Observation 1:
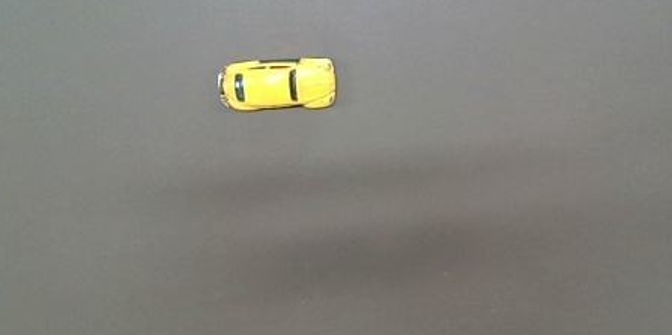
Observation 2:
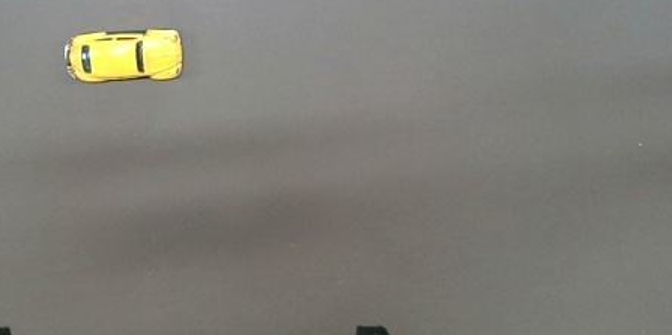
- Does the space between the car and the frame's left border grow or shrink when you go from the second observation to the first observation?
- grow
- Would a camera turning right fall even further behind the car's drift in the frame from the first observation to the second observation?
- yes
